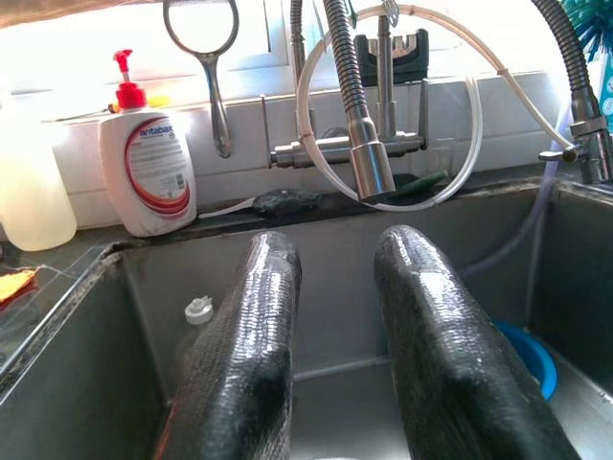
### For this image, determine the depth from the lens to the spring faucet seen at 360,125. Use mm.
Roughly 229 millimeters from the viewpoint.

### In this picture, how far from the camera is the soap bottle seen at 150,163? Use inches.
The camera is 15.2 inches from the soap bottle seen at 150,163.

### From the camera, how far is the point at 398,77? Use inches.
Roughly 17.7 inches.

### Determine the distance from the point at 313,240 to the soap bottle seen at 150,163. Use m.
About 0.191 meters.

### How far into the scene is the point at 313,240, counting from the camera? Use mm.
427 millimeters from the camera.

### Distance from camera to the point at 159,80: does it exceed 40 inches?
No

